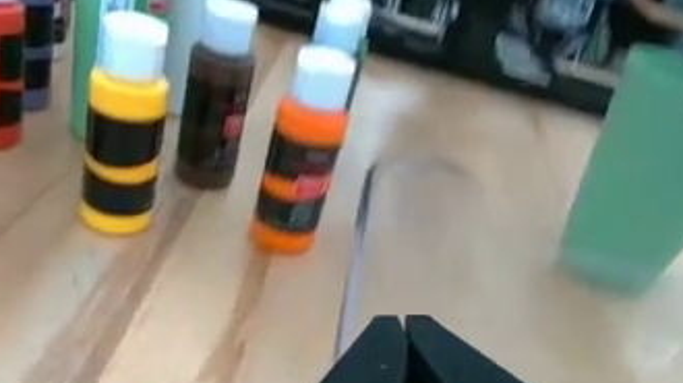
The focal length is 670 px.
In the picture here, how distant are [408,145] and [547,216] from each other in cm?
11.1

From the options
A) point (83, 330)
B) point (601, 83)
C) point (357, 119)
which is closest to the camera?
point (83, 330)

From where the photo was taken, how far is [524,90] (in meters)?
0.660

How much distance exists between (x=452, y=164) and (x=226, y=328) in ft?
0.833

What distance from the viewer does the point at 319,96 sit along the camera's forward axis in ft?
0.996

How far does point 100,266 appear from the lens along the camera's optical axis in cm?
29.5

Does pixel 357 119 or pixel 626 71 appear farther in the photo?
pixel 357 119

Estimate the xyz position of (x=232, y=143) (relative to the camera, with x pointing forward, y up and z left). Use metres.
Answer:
(0.362, 0.025, 0.058)

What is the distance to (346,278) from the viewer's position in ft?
1.100

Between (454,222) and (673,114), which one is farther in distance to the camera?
(454,222)

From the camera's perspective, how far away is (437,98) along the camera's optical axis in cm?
60.2

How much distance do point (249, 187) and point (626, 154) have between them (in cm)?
21.1

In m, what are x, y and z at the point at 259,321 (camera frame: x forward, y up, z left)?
(0.290, -0.057, 0.036)

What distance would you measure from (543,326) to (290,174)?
15.1cm

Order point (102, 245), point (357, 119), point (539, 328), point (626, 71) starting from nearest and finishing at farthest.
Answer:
point (102, 245) < point (539, 328) < point (626, 71) < point (357, 119)

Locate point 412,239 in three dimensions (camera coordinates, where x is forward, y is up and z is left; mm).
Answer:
(384, -27, -41)

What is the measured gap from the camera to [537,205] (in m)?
0.464

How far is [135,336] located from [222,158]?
12.6 cm

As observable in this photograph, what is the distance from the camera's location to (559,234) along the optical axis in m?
0.436

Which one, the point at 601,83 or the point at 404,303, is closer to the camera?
the point at 404,303

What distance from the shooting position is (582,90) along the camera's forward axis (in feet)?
2.201

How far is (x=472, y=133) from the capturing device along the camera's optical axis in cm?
55.0

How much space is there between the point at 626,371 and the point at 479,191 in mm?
167
